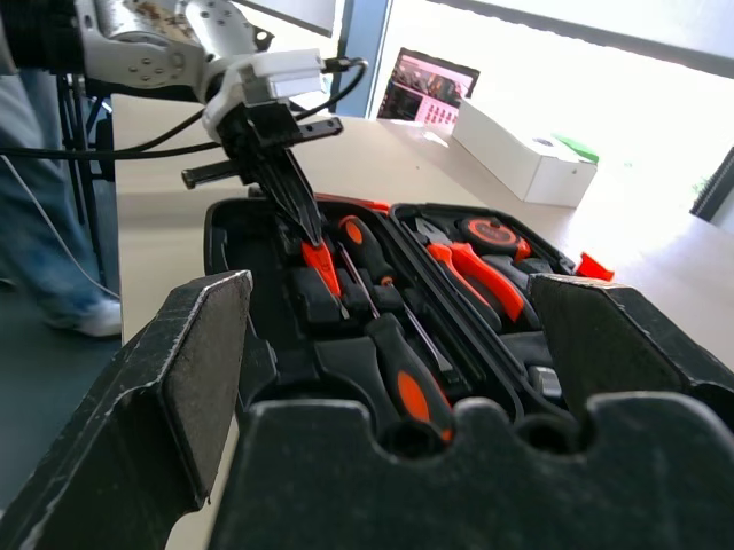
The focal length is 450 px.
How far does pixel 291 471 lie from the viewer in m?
0.047

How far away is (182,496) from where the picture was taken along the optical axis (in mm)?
66

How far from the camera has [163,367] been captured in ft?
0.197

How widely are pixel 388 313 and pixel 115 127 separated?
0.378m

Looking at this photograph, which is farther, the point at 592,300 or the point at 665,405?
the point at 592,300

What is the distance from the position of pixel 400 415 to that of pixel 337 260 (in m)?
0.136

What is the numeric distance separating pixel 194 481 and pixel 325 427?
29mm

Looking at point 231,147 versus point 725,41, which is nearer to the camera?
point 231,147

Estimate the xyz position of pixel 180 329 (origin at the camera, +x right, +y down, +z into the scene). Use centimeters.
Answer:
(-2.7, 0.9, 6.7)

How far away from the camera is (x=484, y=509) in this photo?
0.043 metres

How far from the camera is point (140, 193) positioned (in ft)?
1.190

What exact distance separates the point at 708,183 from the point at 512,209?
0.536m

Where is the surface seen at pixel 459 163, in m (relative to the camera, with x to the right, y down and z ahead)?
(0.144, -0.158, 0.659)

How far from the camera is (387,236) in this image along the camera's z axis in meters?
0.354

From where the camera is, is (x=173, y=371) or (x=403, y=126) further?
(x=403, y=126)

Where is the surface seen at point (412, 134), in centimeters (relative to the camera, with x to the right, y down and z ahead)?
(8.6, -22.8, 75.1)

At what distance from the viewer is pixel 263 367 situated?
0.726 feet

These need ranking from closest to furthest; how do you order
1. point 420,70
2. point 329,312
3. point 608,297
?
point 608,297
point 329,312
point 420,70

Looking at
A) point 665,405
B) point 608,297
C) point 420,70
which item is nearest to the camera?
point 665,405

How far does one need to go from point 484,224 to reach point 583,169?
0.237 m

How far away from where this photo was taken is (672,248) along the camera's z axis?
54.3 centimetres

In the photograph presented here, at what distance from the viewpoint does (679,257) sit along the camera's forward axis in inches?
20.50

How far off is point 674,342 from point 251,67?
0.848 feet
